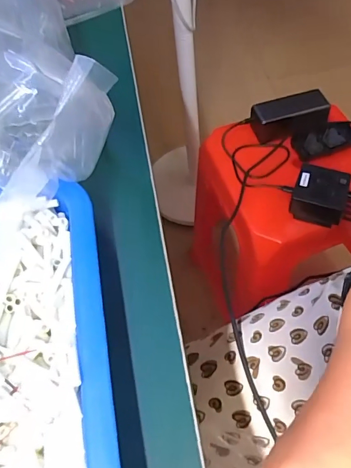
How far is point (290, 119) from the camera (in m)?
0.68
